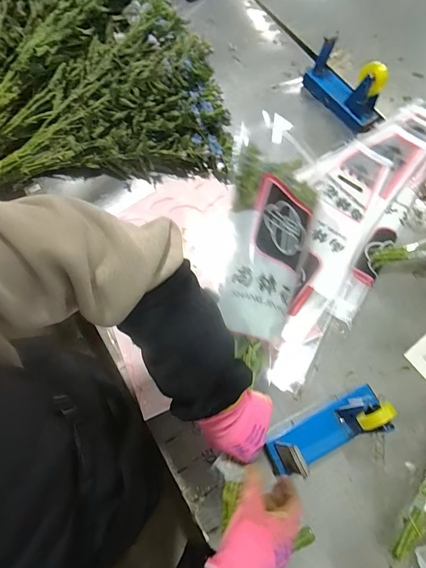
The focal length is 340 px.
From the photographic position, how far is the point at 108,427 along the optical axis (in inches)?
17.55

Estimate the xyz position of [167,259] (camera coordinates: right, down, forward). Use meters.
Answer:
(-0.046, -0.025, 0.340)

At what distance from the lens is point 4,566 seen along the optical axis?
225mm

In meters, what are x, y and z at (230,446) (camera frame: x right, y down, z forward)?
(0.021, 0.194, 0.409)

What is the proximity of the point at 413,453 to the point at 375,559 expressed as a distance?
0.171 m

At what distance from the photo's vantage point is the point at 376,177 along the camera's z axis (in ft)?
2.442

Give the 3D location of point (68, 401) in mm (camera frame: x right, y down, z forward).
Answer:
(-173, 141, 416)

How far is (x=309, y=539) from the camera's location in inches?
20.60

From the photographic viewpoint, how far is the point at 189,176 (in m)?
0.764

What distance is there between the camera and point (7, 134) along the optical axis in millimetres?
778

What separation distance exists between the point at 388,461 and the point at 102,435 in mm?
462

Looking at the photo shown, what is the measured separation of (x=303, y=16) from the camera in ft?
3.991

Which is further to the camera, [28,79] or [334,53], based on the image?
[334,53]

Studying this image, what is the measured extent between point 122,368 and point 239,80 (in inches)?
29.32

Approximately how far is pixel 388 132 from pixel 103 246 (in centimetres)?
78.4

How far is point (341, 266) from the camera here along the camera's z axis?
664mm

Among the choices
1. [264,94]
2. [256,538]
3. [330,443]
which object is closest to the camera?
[256,538]

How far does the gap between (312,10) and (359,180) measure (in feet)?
2.907

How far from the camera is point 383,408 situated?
0.469m

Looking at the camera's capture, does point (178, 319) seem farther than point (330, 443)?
No

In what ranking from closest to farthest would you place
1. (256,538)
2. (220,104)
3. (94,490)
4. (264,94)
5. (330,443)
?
(256,538) < (94,490) < (330,443) < (220,104) < (264,94)

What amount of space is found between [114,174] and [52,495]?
0.640 m
